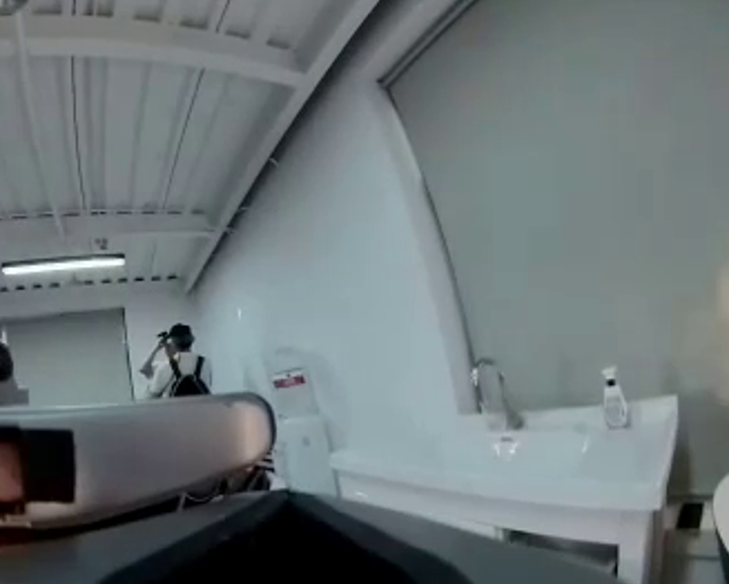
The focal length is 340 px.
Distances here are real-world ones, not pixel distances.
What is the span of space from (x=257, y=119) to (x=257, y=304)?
144.7cm

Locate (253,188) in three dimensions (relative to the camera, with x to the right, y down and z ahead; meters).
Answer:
(-0.923, -0.900, 2.730)

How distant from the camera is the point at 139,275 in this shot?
3681 mm

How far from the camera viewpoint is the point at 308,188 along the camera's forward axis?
2083mm

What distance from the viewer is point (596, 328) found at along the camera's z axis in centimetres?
105.4

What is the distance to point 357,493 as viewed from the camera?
1.051 meters

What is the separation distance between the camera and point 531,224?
1231 mm

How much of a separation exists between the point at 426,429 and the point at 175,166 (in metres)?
2.475

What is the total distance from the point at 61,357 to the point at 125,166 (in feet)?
7.842

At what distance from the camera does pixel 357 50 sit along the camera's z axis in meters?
1.654

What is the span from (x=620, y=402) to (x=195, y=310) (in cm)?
425.9

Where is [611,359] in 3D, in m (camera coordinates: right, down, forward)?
(0.828, 0.203, 1.007)

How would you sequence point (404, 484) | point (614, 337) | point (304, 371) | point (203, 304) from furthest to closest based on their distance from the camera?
1. point (203, 304)
2. point (304, 371)
3. point (614, 337)
4. point (404, 484)

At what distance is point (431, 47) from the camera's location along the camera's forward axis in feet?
4.933

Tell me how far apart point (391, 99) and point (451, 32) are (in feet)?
1.505

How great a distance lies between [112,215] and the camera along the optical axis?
244.0 centimetres

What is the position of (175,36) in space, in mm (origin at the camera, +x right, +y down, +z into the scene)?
(-842, -1255, 1267)

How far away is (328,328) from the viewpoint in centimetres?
197.4

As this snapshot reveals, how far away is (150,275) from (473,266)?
12.818 feet

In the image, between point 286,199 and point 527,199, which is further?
point 286,199

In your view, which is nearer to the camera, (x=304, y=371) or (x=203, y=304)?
(x=304, y=371)

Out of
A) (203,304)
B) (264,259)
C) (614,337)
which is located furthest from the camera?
(203,304)
